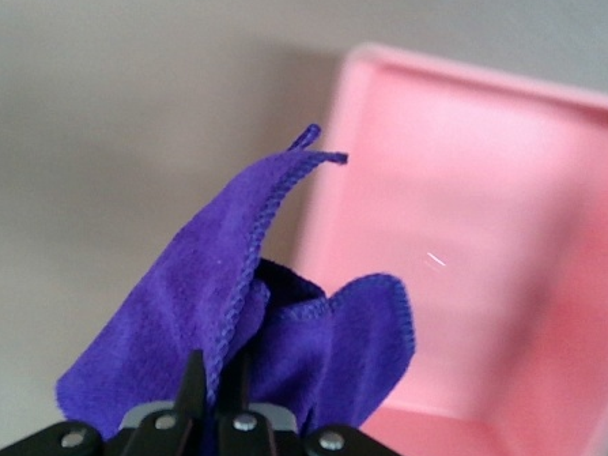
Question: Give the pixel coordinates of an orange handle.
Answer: Not in frame

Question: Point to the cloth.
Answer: (226,298)

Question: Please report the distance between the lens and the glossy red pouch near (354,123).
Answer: No glossy red pouch in view

